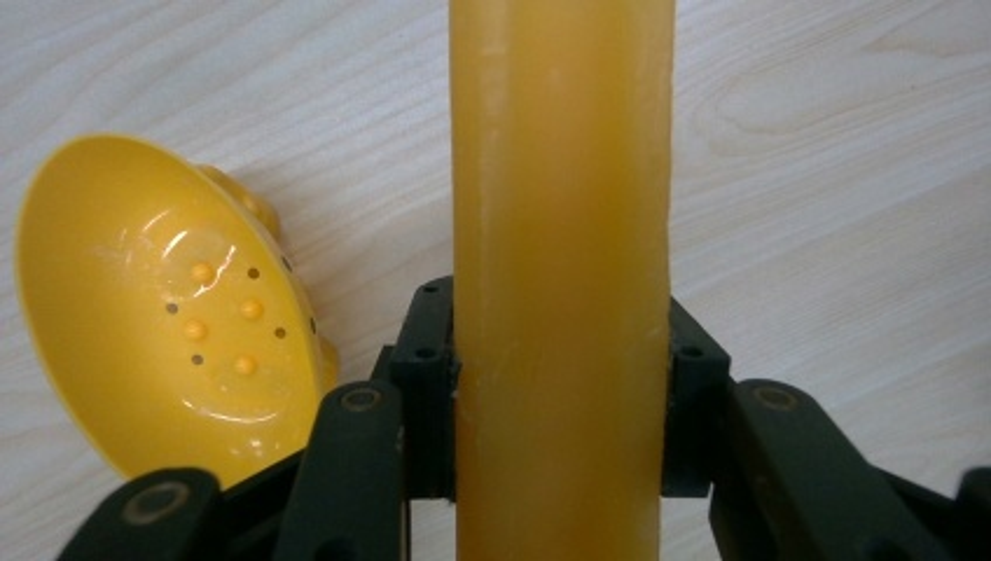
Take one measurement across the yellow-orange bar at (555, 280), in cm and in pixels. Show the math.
True span ≈ 3.1 cm
Endpoints: (456, 280), (667, 280)
Span in pixels = 667 − 456 = 211 px
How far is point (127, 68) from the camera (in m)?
0.19
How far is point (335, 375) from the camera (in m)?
0.21
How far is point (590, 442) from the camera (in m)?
0.07
